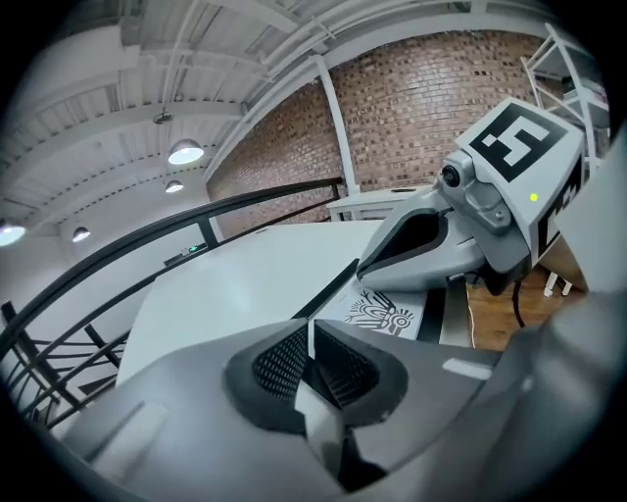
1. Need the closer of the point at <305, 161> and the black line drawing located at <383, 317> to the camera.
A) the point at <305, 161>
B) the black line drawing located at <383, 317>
B
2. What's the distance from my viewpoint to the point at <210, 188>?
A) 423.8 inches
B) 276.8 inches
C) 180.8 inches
C
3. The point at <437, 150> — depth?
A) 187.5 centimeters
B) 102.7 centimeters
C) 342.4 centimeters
B
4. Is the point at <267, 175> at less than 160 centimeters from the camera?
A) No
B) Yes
A
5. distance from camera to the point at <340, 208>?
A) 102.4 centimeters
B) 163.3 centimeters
A
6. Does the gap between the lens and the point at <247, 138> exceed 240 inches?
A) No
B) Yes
A
